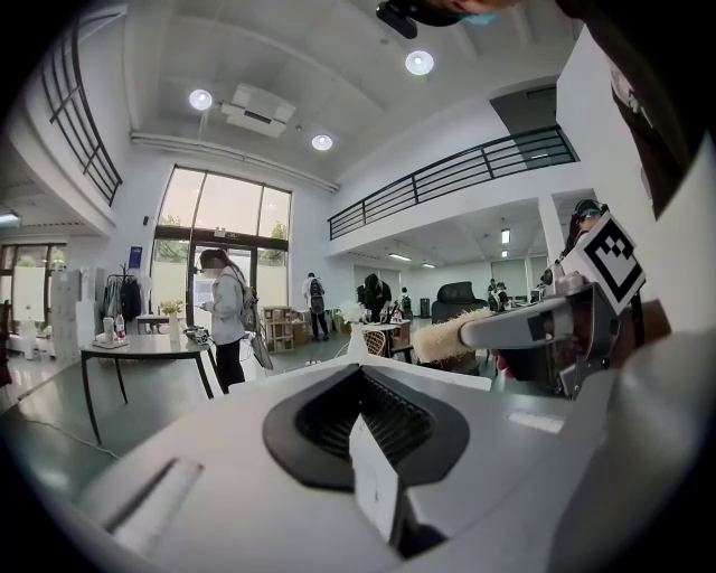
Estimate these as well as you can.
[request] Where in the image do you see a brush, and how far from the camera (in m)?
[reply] 448,334, 0.15 m
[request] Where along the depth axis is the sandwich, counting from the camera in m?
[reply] No sandwich in this image
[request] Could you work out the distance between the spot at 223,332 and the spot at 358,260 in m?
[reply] 5.23 m
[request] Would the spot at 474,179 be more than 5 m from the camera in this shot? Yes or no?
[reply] No
